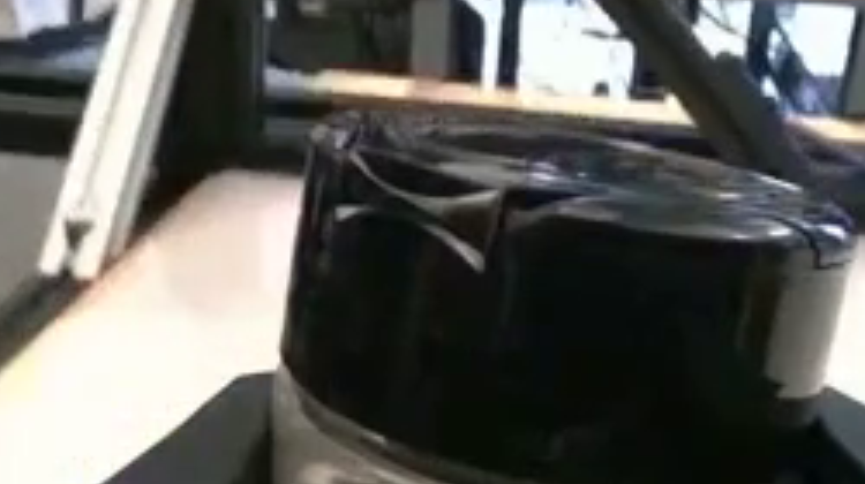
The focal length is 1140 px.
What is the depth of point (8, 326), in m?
0.345
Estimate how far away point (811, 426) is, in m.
0.093
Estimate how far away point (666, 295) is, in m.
0.077
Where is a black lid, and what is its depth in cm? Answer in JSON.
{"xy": [562, 330], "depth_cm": 7.8}
